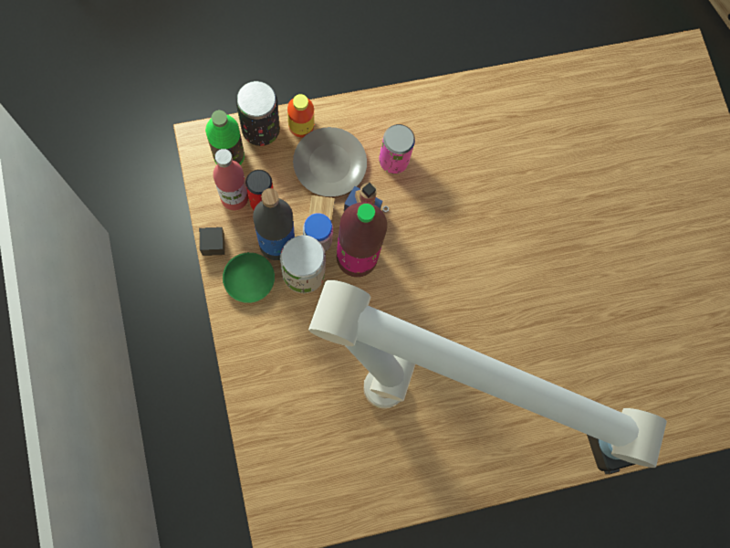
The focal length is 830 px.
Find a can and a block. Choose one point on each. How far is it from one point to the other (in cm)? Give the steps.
Can: at (396, 148), depth ≈ 169.2 cm
Block: at (212, 241), depth ≈ 169.9 cm
Gap across the image ≈ 42.2 cm
Depth gap = 169.9 − 169.2 = 0.7 cm
Total distance = √(gap across the image² + depth gap²) = √(42.2² + 0.7²) = 42.2 cm
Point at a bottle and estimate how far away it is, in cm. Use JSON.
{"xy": [300, 116], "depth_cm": 172.6}
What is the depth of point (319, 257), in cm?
160.3
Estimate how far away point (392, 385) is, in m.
1.469
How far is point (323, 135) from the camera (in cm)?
180.7
